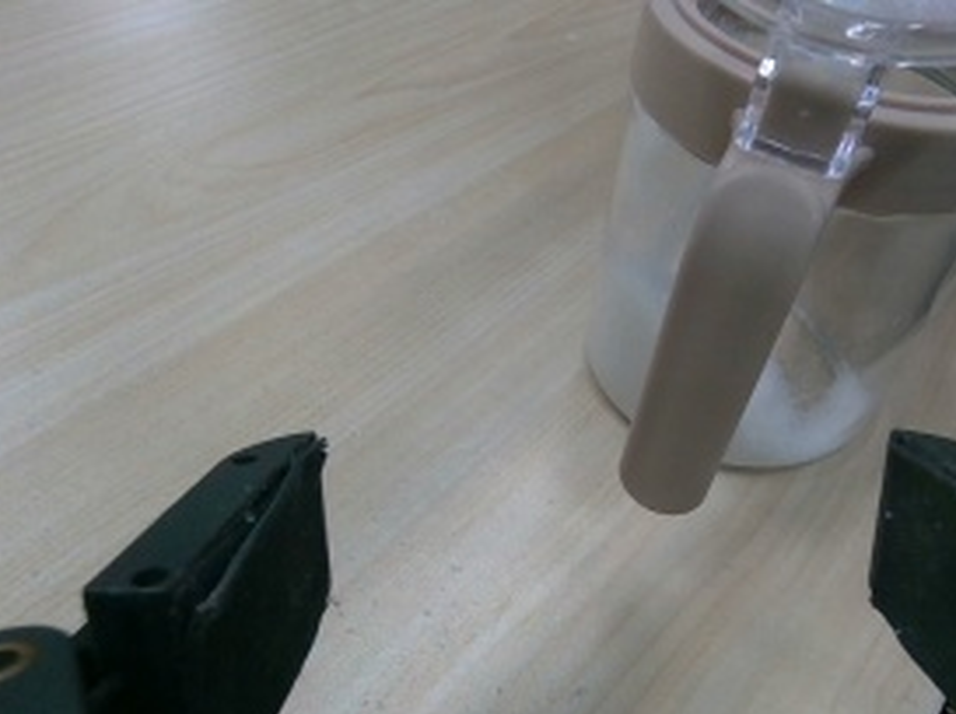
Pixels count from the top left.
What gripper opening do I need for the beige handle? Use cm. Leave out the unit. 1.7
